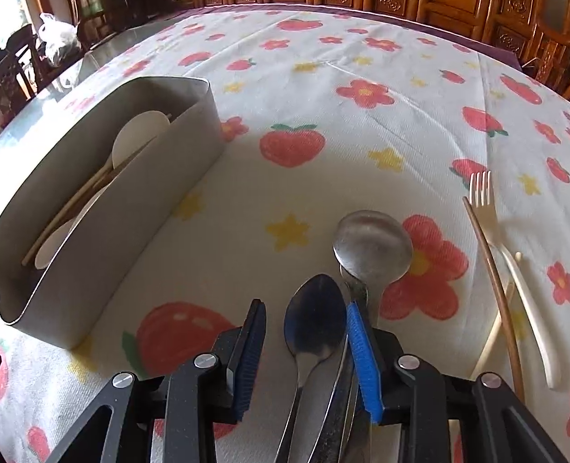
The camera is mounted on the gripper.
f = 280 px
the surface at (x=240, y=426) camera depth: 4.3 inches
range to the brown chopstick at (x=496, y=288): 4.9 inches
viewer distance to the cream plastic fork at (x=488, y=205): 6.1 inches
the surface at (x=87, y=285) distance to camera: 5.0 inches
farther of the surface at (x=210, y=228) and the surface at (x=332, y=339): the surface at (x=210, y=228)
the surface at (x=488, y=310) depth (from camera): 4.8 inches
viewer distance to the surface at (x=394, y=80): 10.1 inches
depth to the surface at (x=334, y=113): 8.8 inches
